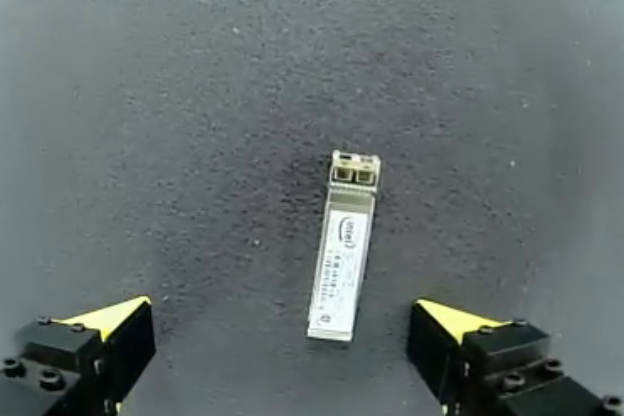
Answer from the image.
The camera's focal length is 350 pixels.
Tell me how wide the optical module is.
About 1.4 centimetres.
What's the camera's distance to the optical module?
About 10.0 centimetres.
